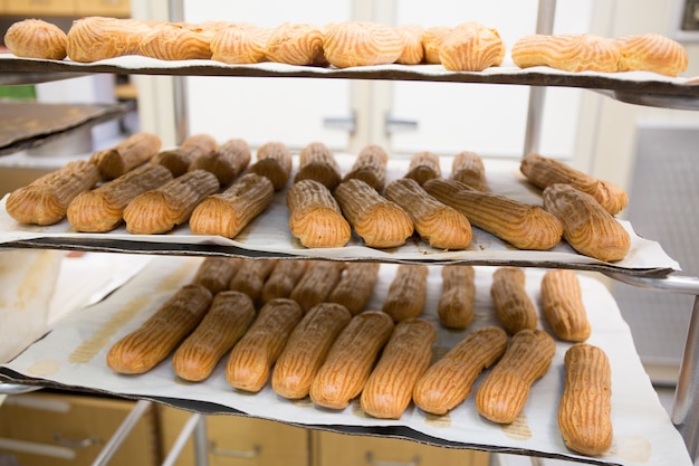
In the real scene, the baked pastry at (500, 215) and the spot at pixel (298, 36) are separated by 9.0 inches, point to point.
The distance of the spot at pixel (333, 237) from the spot at pixel (294, 364) is about 5.2 inches.
In this image, the depth of the spot at pixel (333, 237) is roughly 33.9 inches.
In the comparison between the spot at pixel (294, 364) and the spot at pixel (247, 275), the closer to the camera is the spot at pixel (294, 364).
The distance between the lens and the baked pastry at (500, 215) is 34.8 inches.
The distance from the camera to the spot at pixel (298, 36) is 32.9 inches.
